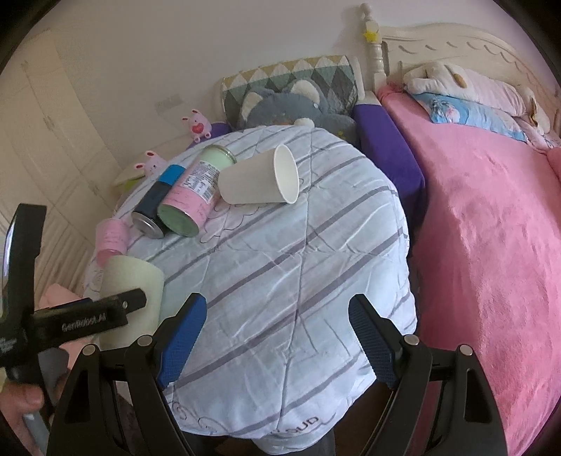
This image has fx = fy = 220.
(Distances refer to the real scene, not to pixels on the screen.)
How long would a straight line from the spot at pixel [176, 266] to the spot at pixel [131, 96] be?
approx 166.7 cm
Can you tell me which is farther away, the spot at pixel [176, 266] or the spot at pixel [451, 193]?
The spot at pixel [451, 193] is farther.
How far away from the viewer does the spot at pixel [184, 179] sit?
26.1 cm from the camera.
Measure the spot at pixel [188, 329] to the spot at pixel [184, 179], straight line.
Best guess: 22.4 cm.
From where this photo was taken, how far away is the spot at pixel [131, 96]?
Roughly 106.5 cm.
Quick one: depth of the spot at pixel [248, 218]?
It's about 26.9 cm away.
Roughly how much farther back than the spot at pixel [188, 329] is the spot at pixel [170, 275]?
It's 15.9 cm farther away.
